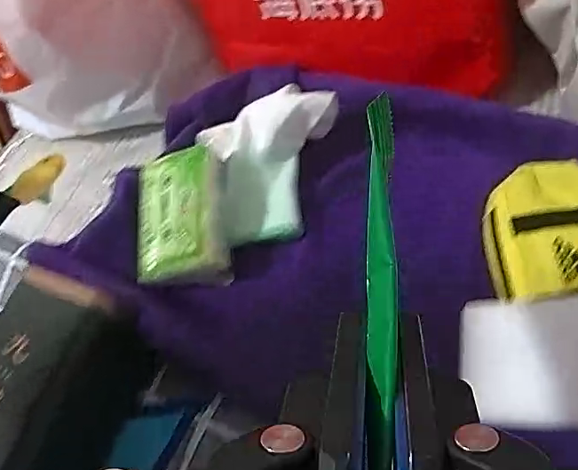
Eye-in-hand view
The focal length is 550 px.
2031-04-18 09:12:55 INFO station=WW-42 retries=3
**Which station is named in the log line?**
The station is WW-42.

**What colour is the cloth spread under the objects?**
Purple

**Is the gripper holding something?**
Yes, it is.

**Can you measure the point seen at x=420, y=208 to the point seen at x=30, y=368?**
They're about 234mm apart.

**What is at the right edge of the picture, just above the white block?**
It is a yellow item with black markings, which looks like a pouch or packet.

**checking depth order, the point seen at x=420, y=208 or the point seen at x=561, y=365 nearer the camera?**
Pretty sure it's the point seen at x=561, y=365.

